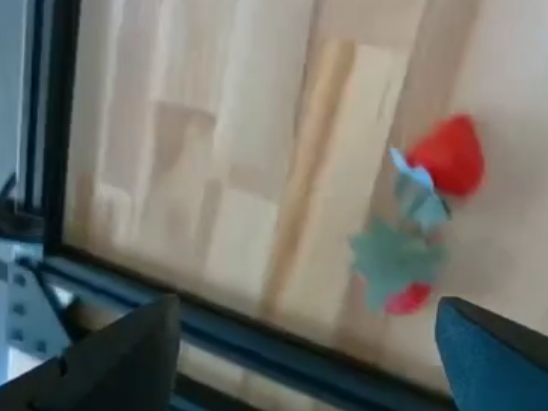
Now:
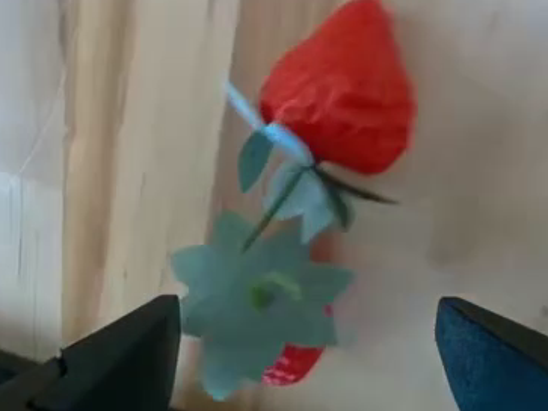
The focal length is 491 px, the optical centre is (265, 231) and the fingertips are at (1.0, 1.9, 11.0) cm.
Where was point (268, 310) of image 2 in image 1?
[403, 268]
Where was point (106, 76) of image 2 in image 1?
[316, 144]
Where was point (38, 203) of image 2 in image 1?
[262, 212]
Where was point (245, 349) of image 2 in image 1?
[384, 291]
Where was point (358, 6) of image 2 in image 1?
[457, 117]
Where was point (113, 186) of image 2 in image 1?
[310, 204]
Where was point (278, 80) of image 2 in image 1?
[412, 149]
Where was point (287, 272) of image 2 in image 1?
[411, 249]
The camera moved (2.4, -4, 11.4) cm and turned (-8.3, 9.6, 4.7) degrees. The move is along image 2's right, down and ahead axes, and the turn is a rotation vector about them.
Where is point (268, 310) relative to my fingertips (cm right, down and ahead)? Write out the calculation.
Same point in image 1: (403, 268)
Lens distortion: small
Corrected for the turn = (403, 268) rotated by (8.3, -9.6, -4.7) degrees = (317, 189)
Shift in y = 189 - 310 = -121 px
Pixels from centre = 189 - 231 = -42 px
Depth = (focal length * move down - pixels from centre * move ahead) / shift = (491 * (-4) - (-42) * 11.4) / (-121) = (-1964 - (-478.8)) / (-121) = -1485.2 / (-121) = 12.3 cm
Right of the camera = (x - centre x) * depth / focal length = (268 - 265) * 12.3 / 491 = 0.1 cm
Down from the camera = (y - centre y) * depth / focal length = (310 - 231) * 12.3 / 491 = 2.0 cm
From the fingertips = (right, down, depth) - fingertips = (0.1, 2.0, 12.3) - (1.0, 1.9, 11.0) = (-0.9, 0.1, 1.3) cm
If I closed now, would that point be between the fingertips? maybe
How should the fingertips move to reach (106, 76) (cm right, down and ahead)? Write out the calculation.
Same point in image 1: (316, 144)
Lens distortion: small
Corrected for the turn = (316, 144) rotated by (8.3, -9.6, -4.7) degrees = (223, 68)
Shift in x = 223 - 106 = 117 px
Pixels from centre = 223 - 265 = -42 px
Depth = (focal length * move right - pixels from centre * move ahead) / shift = (491 * 2.4 - (-42) * 11.4) / 117 = (1178.4 - (-478.8)) / 117 = 1657.2 / 117 = 14.2 cm
Right of the camera = (x - centre x) * depth / focal length = (106 - 265) * 14.2 / 491 = -4.6 cm
Down from the camera = (y - centre y) * depth / focal length = (76 - 231) * 14.2 / 491 = -4.5 cm
From the fingertips = (right, down, depth) - fingertips = (-4.6, -4.5, 14.2) - (1.0, 1.9, 11.0) = (-5.6, -6.4, 3.2) cm
If I closed now, would that point be between the fingertips? no
